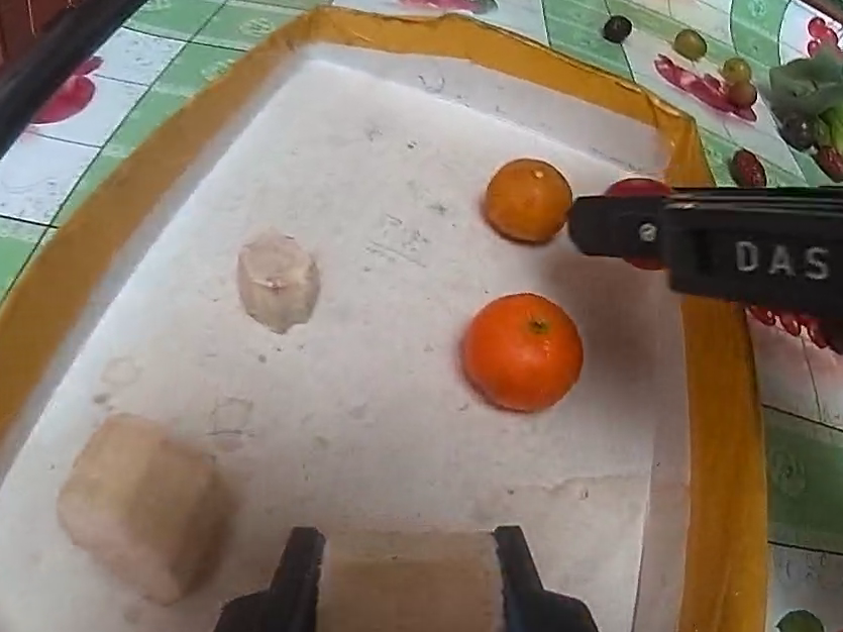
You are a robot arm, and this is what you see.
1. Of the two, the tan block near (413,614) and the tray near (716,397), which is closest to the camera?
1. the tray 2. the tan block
2.
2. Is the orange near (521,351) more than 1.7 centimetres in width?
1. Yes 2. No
1.
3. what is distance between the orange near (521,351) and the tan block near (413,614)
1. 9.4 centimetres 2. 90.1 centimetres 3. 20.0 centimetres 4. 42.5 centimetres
1.
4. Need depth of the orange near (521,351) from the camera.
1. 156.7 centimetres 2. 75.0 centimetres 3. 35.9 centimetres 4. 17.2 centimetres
4.
